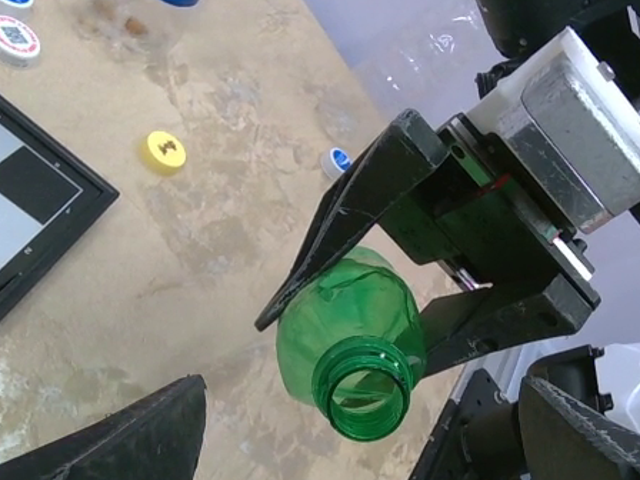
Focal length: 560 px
Which is narrower in reality: the yellow cap at 163,153 or the green bottle?
=> the yellow cap
Tell me whether the yellow cap at 163,153 has to head closer to the camera or farther from the camera to reach the green bottle.
=> closer
Which direction, right or left, gets the white cap at 5,37 over to the green bottle?
=> right
Relative to the green bottle, is the white cap at 5,37 farther from or closer to the camera?
=> farther
Pretend the robot grabs the green bottle and brings it to the yellow cap at 163,153. Does the gripper carry it left or right in the frame?
=> left
